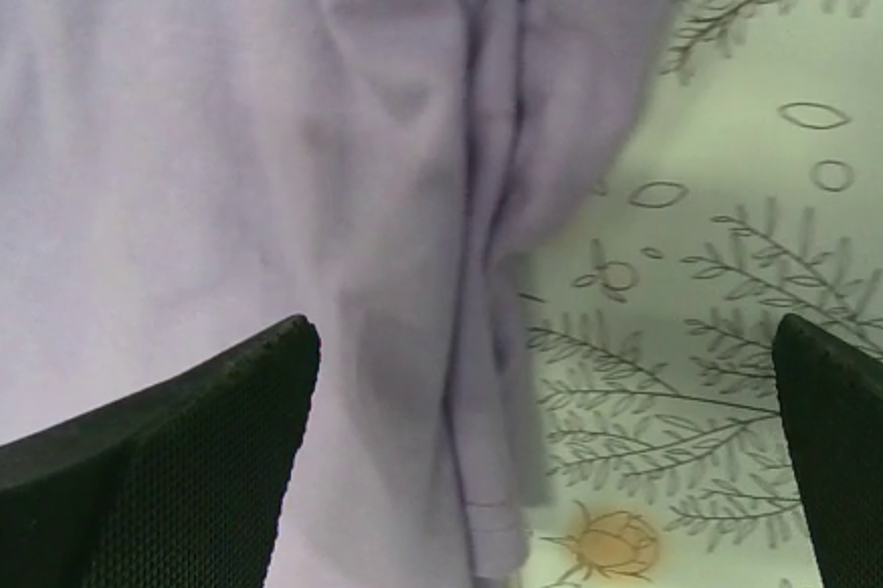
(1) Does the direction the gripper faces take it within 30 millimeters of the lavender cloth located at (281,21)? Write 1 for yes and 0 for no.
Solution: 0
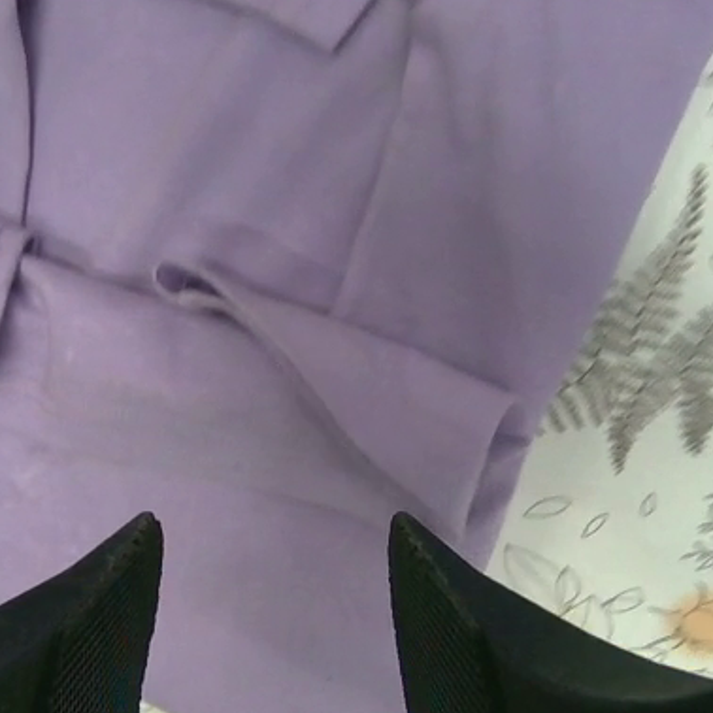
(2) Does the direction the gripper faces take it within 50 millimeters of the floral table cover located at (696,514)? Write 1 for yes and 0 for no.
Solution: 0
